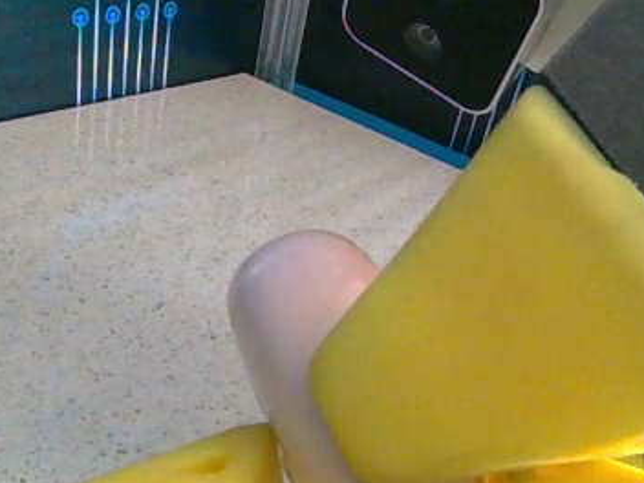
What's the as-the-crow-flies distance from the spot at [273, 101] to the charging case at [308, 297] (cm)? 75.3 centimetres
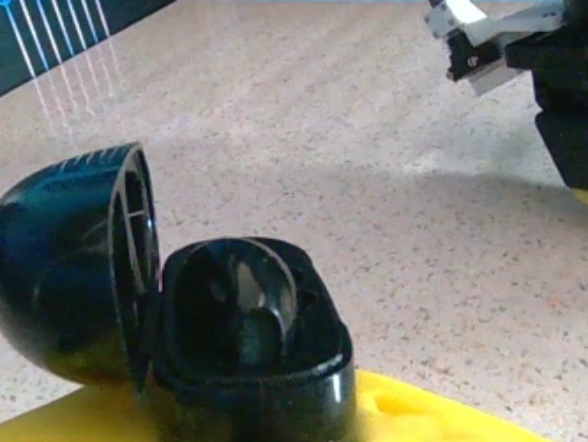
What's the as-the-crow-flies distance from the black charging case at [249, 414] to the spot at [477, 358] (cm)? 24.3 centimetres
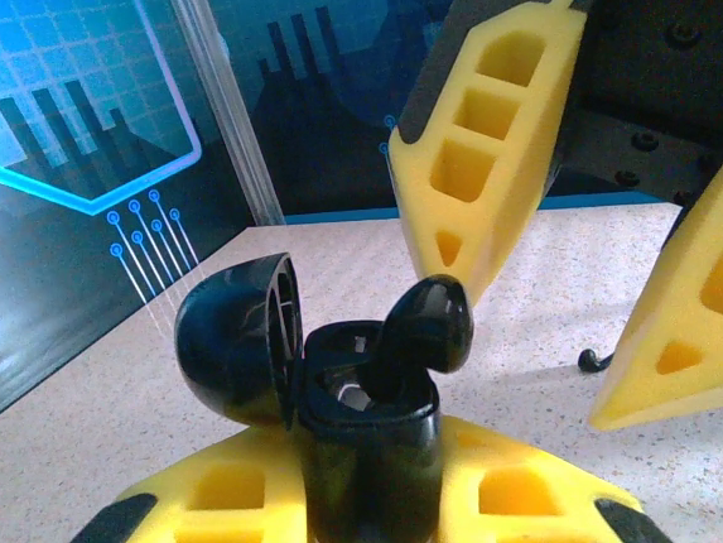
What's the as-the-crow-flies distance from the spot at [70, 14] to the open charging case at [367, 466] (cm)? 73.8 centimetres
